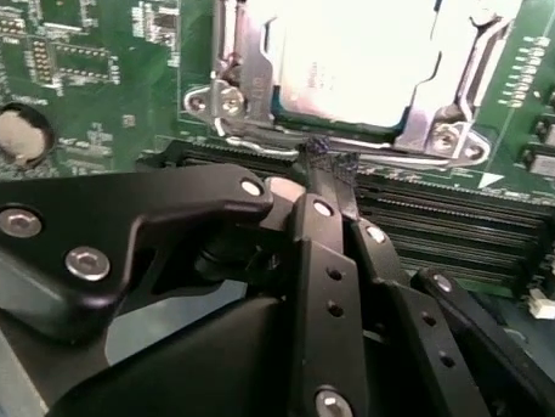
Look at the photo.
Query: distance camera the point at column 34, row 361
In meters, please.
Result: 0.067
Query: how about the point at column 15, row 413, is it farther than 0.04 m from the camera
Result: Yes
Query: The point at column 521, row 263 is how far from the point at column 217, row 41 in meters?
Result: 0.135
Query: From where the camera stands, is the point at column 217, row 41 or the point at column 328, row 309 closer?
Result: point at column 328, row 309
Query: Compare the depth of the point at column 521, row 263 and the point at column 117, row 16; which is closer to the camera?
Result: point at column 117, row 16
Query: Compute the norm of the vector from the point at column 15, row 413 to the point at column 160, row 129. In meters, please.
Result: 0.120
